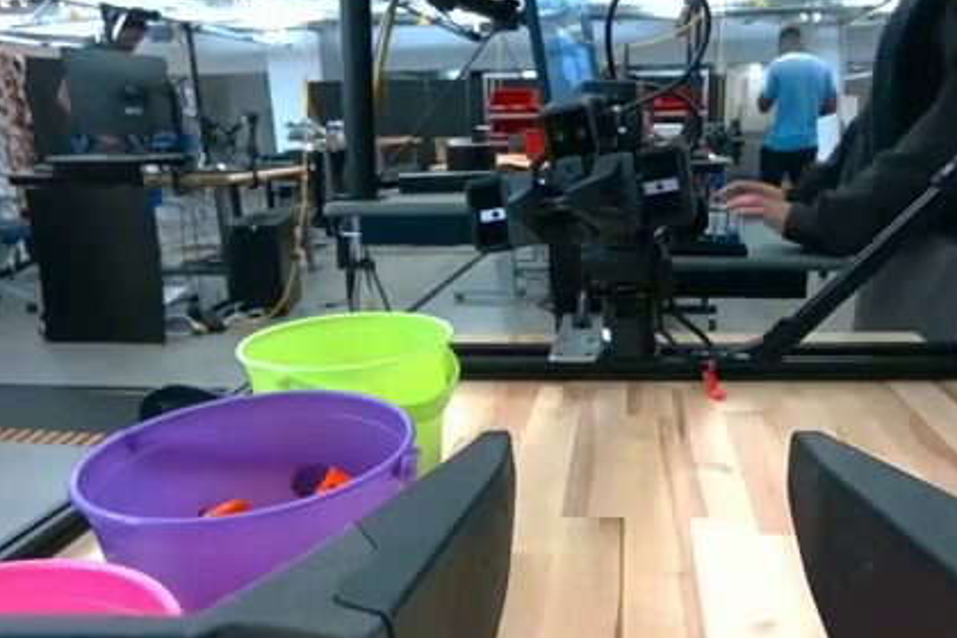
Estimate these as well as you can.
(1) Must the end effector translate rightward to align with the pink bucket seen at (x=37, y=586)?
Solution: No.
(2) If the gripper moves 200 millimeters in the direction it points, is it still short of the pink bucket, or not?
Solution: No.
